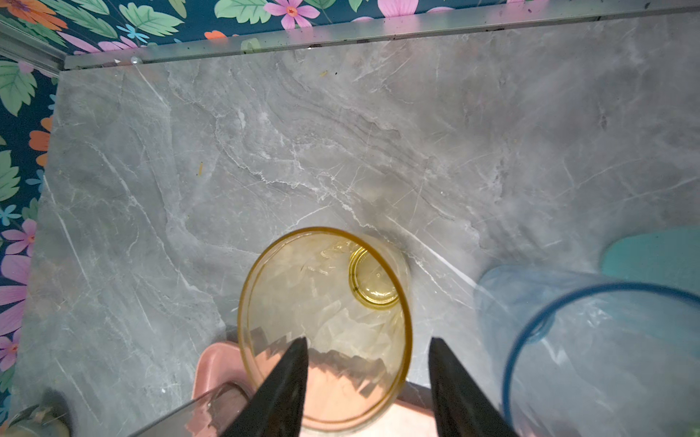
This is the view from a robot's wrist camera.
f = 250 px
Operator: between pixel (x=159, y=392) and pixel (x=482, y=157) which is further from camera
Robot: Pixel (x=159, y=392)
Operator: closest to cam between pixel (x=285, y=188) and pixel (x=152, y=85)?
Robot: Pixel (x=285, y=188)
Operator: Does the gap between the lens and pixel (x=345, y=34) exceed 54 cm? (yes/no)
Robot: No
